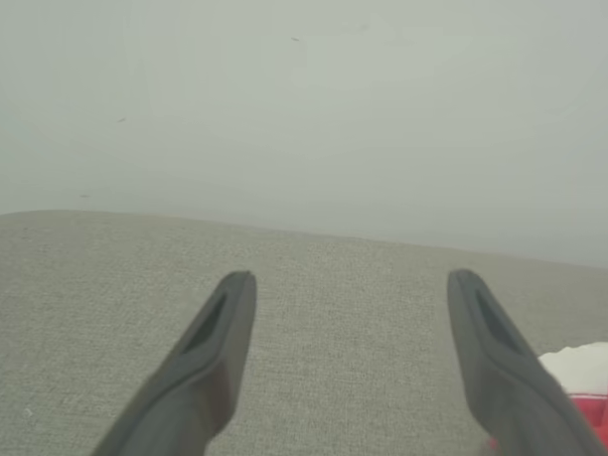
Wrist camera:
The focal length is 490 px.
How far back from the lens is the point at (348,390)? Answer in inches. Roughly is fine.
11 inches.

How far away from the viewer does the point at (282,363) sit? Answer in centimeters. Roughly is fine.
30 centimeters.

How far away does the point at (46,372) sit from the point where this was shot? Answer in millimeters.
293 millimeters.

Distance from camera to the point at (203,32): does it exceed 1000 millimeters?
Nope.

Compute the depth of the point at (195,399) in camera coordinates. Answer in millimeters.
75 millimeters.

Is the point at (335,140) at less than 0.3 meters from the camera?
Nope.

